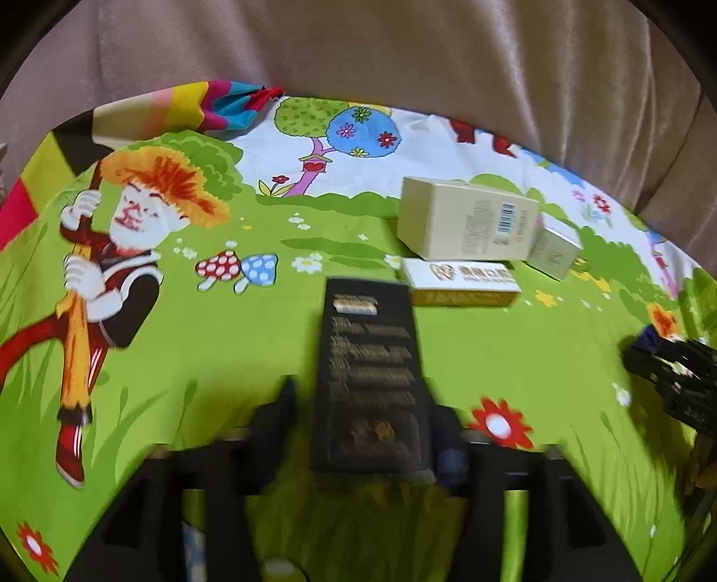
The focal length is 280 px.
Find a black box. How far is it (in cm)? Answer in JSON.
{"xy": [372, 401], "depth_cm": 8.5}
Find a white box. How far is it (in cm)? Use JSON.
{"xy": [447, 221], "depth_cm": 15.9}
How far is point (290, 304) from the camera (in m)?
0.16
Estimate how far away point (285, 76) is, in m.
0.28
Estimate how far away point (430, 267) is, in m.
0.17
